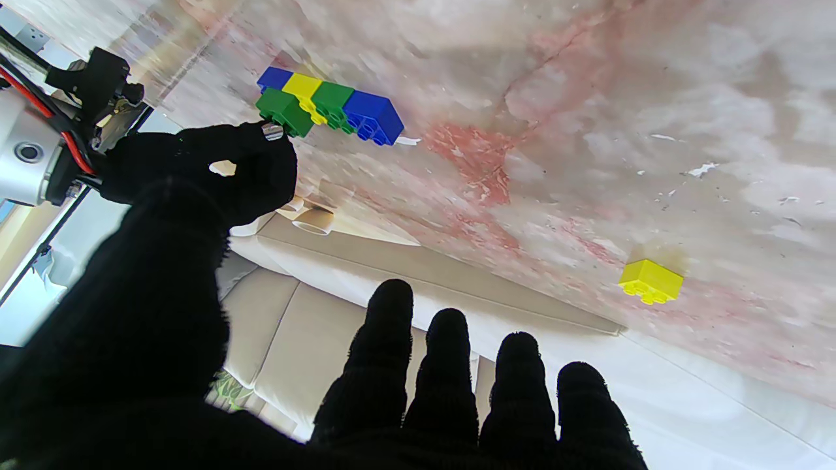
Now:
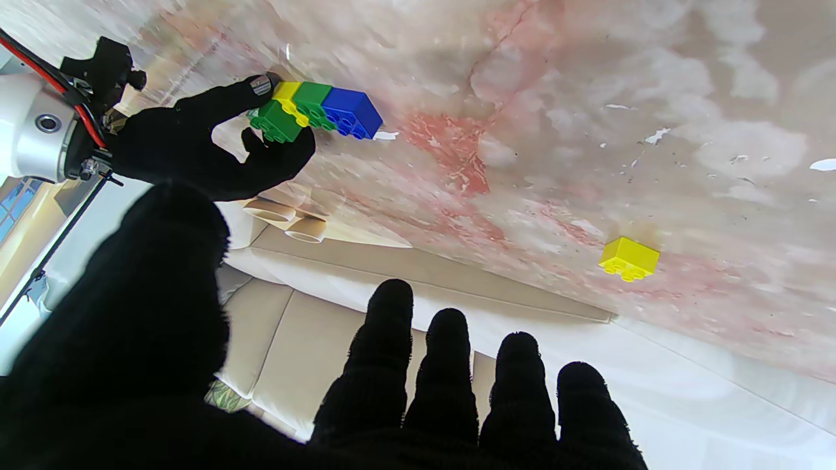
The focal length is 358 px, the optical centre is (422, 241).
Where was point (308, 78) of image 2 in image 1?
[330, 79]
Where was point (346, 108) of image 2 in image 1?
[369, 114]
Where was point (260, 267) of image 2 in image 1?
[266, 257]
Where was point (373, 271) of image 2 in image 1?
[379, 267]
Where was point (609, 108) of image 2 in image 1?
[655, 137]
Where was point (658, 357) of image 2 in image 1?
[666, 373]
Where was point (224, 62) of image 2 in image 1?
[241, 54]
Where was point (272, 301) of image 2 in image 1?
[277, 292]
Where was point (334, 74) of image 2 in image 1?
[358, 77]
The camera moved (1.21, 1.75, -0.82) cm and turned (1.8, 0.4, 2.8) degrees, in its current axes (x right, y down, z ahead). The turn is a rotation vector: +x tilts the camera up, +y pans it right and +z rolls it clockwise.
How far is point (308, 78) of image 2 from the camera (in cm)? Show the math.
Match in image 1: (330, 79)
Lens distortion: small
Corrected for the turn = (330, 79) rotated by (-1.8, -0.4, -2.8) degrees = (321, 97)
Disparity in y = 97 − 78 = 19 px
Pixels from centre = 97 − 241 = -144 px
Depth = (focal length × move down − pixels from centre × move ahead) ÷ disparity = (358 × 1.75 − (-144) × (-0.82)) ÷ 19 = (626.5 − 118.08) ÷ 19 = 508.42 ÷ 19 = 26.8 cm
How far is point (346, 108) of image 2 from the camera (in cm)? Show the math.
Match in image 1: (369, 114)
Lens distortion: small
Corrected for the turn = (369, 114) rotated by (-1.8, -0.4, -2.8) degrees = (361, 129)
Disparity in y = 129 − 108 = 21 px
Pixels from centre = 129 − 241 = -112 px
Depth = (focal length × move down − pixels from centre × move ahead) ÷ disparity = (358 × 1.75 − (-112) × (-0.82)) ÷ 21 = (626.5 − 91.84) ÷ 21 = 534.66 ÷ 21 = 25.5 cm
